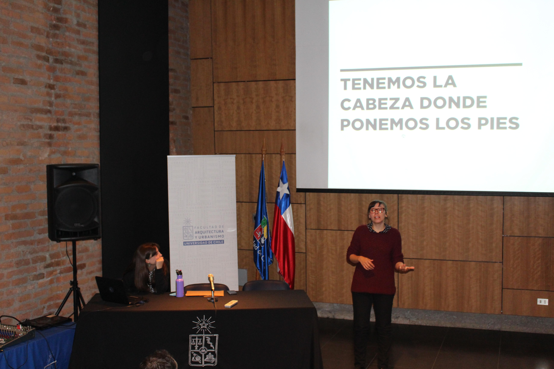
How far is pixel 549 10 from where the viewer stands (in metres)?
4.75

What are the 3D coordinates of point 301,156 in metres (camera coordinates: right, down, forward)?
(0.28, -0.33, 5.66)

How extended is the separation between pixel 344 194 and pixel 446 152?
1.22 metres

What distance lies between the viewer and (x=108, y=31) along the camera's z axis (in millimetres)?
4980

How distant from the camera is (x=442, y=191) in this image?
5121 mm

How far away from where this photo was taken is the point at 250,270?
6039 millimetres

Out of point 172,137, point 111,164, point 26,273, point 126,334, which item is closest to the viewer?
point 126,334

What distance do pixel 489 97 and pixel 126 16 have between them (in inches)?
154

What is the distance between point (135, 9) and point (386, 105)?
2.94 m

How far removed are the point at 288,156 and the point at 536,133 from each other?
263cm

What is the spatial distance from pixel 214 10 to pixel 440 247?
3.88m

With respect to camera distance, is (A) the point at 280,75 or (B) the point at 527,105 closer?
(B) the point at 527,105

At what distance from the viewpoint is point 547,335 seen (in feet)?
16.8

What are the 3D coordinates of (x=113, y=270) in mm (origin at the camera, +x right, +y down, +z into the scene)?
(-1699, 898, 5059)

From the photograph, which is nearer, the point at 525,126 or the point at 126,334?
the point at 126,334

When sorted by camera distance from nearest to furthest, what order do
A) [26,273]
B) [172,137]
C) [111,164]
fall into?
[26,273]
[111,164]
[172,137]

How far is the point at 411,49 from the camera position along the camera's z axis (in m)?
5.17

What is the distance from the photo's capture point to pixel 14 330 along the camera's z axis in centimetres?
351

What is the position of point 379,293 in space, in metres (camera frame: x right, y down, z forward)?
(0.85, 0.90, 4.01)

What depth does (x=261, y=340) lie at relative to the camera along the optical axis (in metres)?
3.54

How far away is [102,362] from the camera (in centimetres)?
348

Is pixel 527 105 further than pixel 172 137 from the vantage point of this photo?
No

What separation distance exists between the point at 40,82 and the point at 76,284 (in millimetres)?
1816
